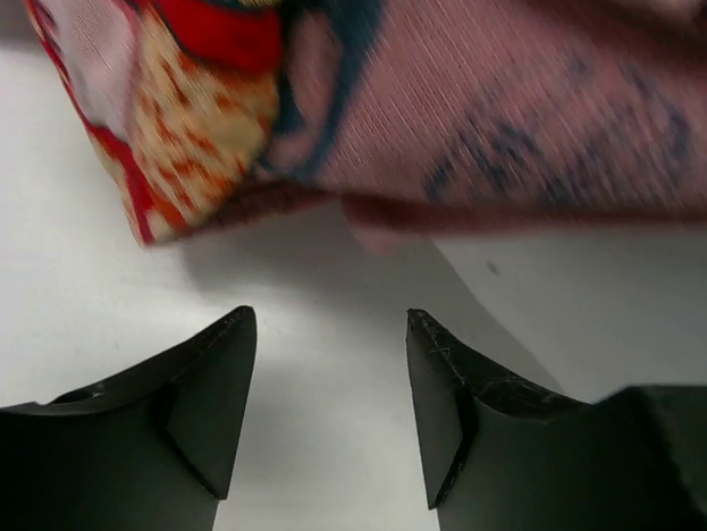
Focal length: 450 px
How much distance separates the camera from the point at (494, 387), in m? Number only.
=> 0.082
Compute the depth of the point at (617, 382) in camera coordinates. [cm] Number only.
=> 36.5
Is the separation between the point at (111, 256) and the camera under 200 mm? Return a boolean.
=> False
